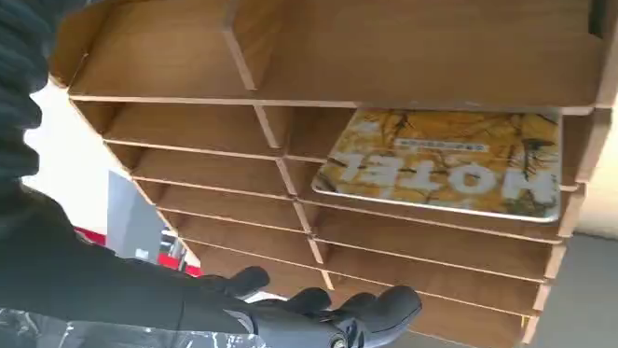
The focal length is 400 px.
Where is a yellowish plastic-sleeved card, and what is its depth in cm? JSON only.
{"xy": [461, 161], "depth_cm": 8.9}
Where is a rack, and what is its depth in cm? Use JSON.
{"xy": [220, 70], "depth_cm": 13.6}
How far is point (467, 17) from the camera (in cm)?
11.0
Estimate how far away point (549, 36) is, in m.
0.099
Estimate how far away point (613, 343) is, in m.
0.326
